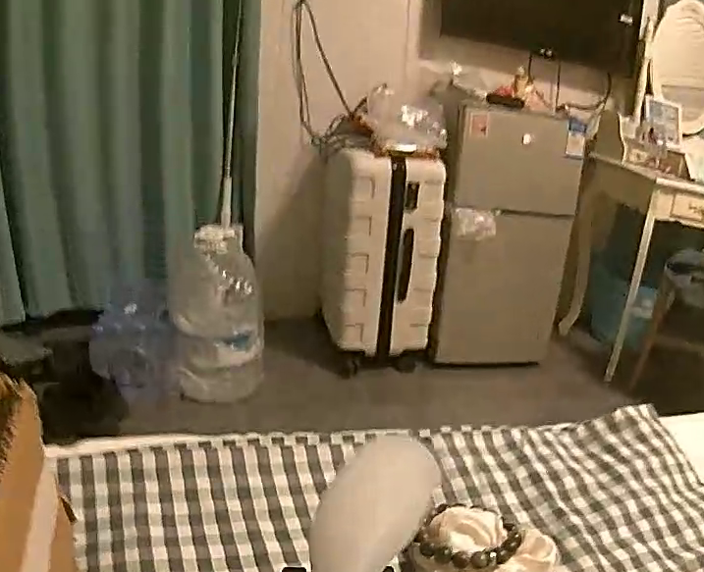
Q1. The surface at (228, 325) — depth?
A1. About 1.46 metres from the camera.

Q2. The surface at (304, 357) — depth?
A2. About 1.79 metres from the camera.

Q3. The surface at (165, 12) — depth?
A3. About 1.65 metres from the camera.

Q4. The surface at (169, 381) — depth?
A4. About 1.51 metres from the camera.

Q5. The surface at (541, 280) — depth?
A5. About 1.72 metres from the camera.

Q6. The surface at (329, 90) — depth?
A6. About 1.81 metres from the camera.

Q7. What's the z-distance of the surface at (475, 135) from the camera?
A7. That's 1.54 metres.

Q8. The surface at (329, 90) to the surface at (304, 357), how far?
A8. Just about 0.83 metres.

